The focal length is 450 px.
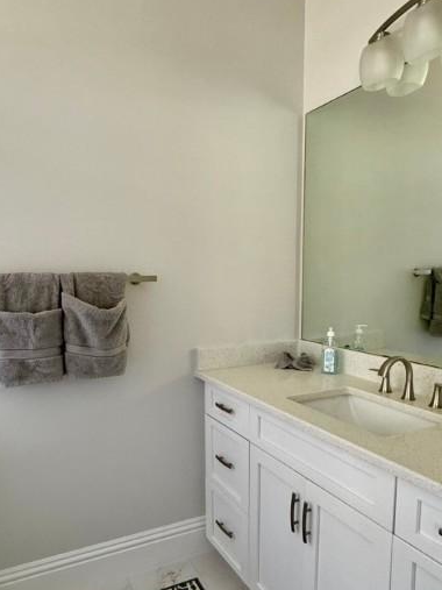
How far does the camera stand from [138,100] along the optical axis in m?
1.74

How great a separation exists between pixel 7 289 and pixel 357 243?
4.57 feet

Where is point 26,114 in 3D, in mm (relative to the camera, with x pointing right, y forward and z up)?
(-665, 1557, 605)

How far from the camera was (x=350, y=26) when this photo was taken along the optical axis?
1.85 meters

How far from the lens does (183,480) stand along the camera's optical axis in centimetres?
189

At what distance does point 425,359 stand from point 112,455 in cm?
125

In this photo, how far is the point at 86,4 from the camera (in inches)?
64.8

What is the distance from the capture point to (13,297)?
4.76 feet

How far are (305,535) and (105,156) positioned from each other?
4.76 ft

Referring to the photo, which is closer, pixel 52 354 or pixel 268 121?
pixel 52 354

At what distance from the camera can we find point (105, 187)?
66.2 inches

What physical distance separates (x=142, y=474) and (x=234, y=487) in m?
0.41

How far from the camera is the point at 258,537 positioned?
151 cm

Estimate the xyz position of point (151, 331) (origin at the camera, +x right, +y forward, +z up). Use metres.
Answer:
(-0.28, 1.79, -0.15)

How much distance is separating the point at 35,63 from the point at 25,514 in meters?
1.61

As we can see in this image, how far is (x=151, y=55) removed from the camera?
1.76 m

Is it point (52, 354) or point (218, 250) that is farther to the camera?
point (218, 250)

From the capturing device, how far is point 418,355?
1644 millimetres

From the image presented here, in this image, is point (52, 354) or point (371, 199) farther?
point (371, 199)

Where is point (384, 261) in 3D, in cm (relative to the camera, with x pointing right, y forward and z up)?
(65, 185, 13)

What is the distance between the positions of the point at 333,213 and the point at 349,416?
889 mm
